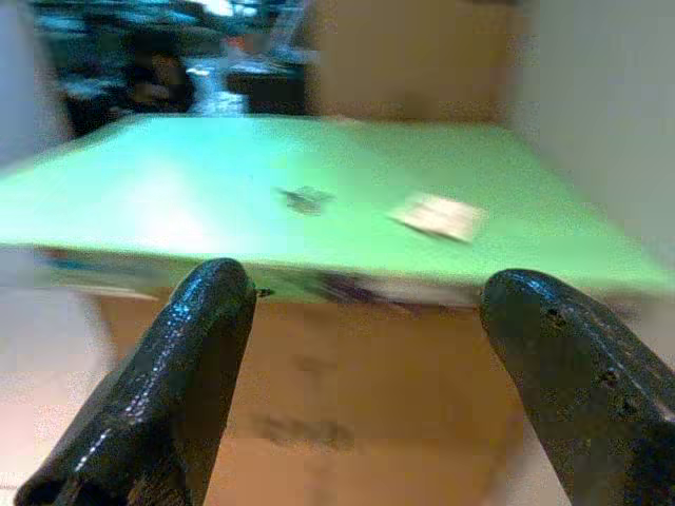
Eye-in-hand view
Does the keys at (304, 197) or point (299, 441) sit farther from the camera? point (299, 441)
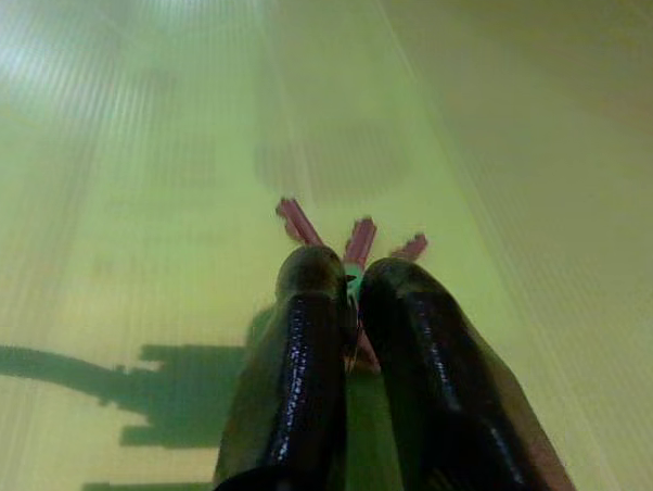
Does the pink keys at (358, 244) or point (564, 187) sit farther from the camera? point (564, 187)
